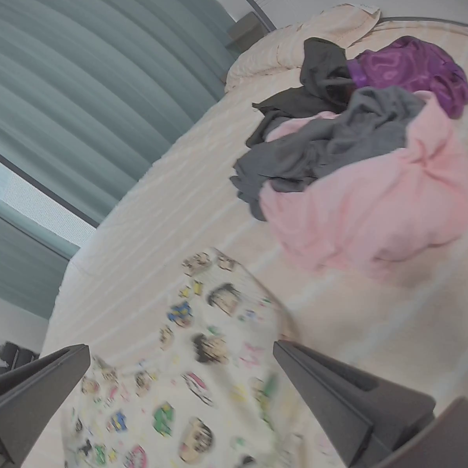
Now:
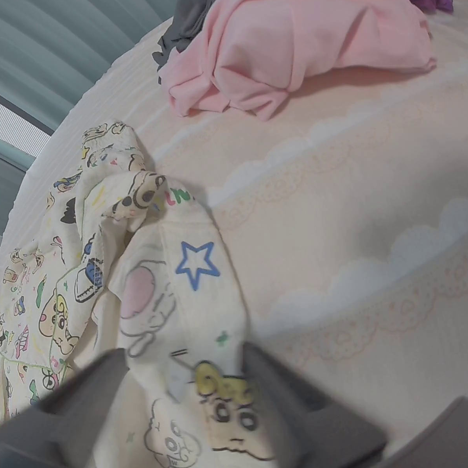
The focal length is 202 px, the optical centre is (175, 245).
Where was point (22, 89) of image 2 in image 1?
[66, 181]
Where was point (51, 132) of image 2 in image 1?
[93, 223]
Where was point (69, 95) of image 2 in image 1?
[110, 188]
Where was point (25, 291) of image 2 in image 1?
[123, 409]
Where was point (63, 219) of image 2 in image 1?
[197, 358]
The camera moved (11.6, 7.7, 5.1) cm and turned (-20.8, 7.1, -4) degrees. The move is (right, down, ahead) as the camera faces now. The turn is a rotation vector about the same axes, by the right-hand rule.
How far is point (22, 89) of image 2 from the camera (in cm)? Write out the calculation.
In image 1: (66, 181)
Lens distortion: too large to triangulate
Depth by eye: about 92.6 cm
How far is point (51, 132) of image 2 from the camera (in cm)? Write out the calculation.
In image 1: (93, 223)
Lens distortion: too large to triangulate
Depth by eye: about 131.3 cm
